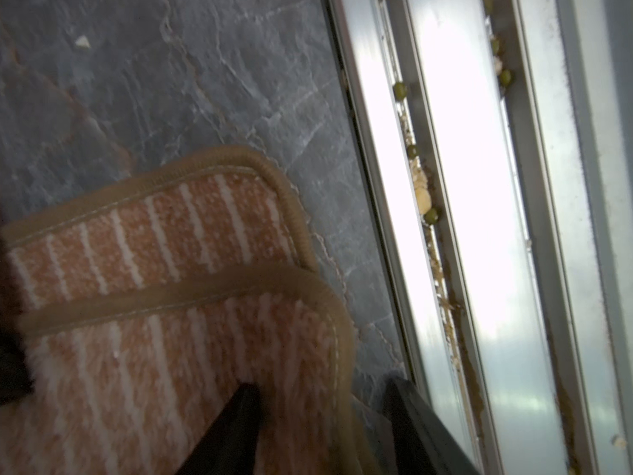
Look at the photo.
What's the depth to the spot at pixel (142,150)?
The depth of the spot at pixel (142,150) is 9.5 cm.
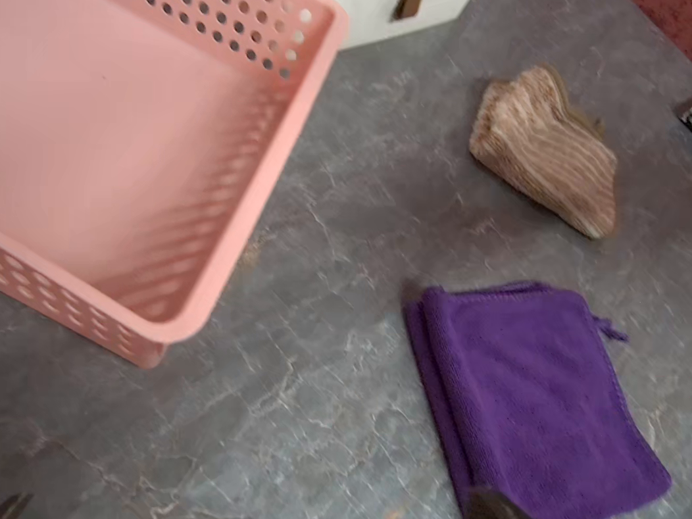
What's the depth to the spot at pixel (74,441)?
The depth of the spot at pixel (74,441) is 20.0 cm.
